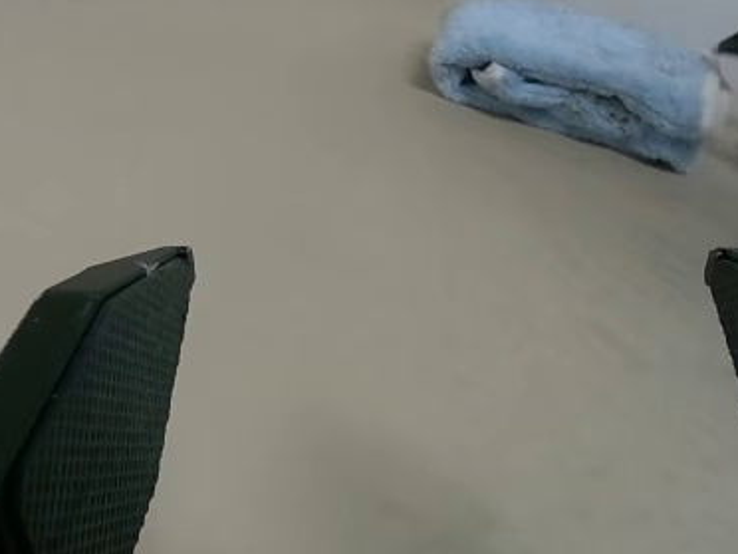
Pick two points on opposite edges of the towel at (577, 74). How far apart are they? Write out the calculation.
Real size: about 15.1 cm
Opposite edges: (440, 32), (718, 119)
Size in the image = sqrt((718 - 440)^2 + (119 - 32)^2) = 291 px
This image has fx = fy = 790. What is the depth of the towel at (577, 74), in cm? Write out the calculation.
Depth = focal length * real size / size in the image = 790 * 15.1 / 291 = 41.0 cm
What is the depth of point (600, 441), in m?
0.196
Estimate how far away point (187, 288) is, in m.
0.100
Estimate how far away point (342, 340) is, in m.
0.210
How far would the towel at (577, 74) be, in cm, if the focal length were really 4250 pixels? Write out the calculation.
Depth = focal length * real size / size in the image = 4250 * 15.1 / 291 = 220.5 cm
